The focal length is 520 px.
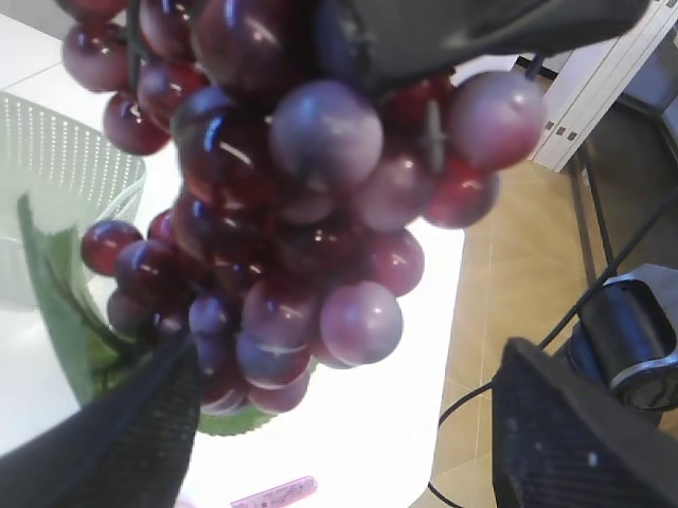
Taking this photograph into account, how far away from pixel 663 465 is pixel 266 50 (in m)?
0.081

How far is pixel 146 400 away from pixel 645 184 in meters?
3.300

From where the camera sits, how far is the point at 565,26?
0.301ft

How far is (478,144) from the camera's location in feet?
0.304

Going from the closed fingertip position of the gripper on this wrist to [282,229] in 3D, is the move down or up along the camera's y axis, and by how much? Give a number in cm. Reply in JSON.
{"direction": "up", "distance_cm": 3.3}

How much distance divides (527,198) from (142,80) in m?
2.499

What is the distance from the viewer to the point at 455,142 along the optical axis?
9.5cm

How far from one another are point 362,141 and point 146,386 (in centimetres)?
5.8

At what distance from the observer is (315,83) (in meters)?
0.081

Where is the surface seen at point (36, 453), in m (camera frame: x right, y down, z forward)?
(-0.043, 0.030, 0.074)

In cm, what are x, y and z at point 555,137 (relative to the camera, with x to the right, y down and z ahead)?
(110.9, -51.6, 269.6)

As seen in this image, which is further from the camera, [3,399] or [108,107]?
[3,399]

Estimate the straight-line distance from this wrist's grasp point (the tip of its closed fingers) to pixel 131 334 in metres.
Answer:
0.059

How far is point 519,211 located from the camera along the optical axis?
7.625 ft

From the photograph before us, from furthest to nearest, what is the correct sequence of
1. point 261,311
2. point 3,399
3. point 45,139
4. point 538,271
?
point 538,271
point 45,139
point 3,399
point 261,311

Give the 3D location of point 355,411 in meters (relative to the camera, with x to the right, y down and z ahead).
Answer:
(0.014, 0.157, 0.470)

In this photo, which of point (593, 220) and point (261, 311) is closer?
point (261, 311)

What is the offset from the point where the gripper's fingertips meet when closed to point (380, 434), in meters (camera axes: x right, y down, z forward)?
(0.034, 0.142, 0.341)

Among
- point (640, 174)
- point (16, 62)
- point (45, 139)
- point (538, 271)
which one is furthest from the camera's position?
point (640, 174)

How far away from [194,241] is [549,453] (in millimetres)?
77

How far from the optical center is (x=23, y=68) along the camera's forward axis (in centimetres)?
67.6

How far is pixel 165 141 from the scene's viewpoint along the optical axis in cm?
13.3

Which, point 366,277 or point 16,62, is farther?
point 16,62

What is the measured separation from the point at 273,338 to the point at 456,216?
4.6 centimetres

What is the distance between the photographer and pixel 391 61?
2.84 inches

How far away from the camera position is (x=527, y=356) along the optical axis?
0.348ft

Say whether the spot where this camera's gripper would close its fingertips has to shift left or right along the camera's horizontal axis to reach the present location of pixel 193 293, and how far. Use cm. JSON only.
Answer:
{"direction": "left", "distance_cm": 3.9}
